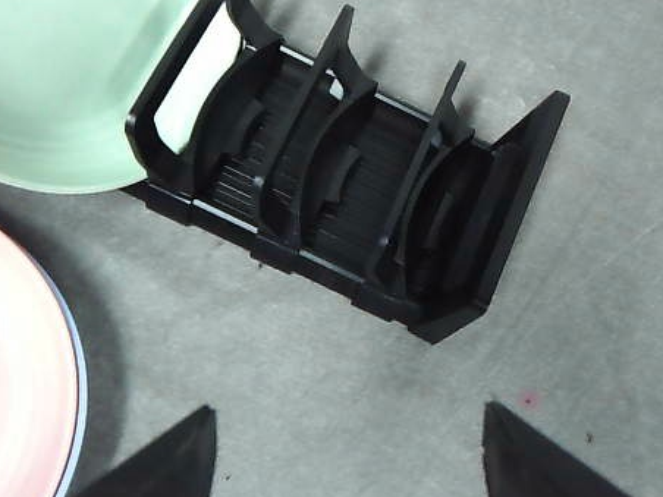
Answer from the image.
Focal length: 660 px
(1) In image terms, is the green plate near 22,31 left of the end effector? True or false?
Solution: True
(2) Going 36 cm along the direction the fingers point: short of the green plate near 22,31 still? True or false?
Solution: False
